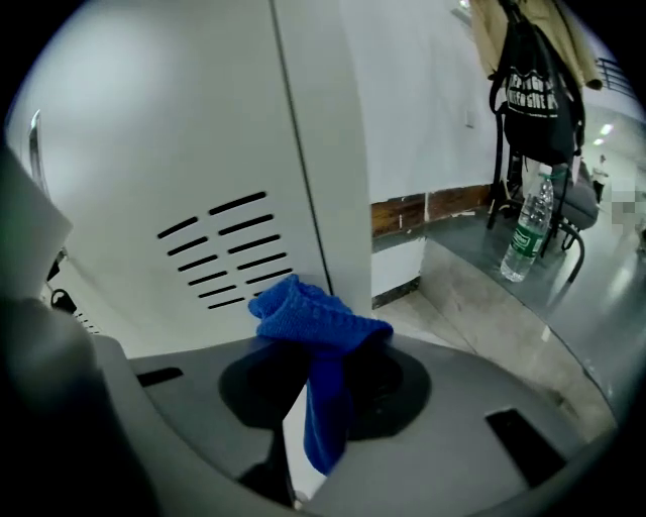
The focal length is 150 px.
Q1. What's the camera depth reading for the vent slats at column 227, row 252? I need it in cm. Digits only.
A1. 7.4

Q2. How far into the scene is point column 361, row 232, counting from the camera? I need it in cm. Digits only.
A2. 9.0

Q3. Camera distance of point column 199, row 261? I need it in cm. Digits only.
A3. 7.3

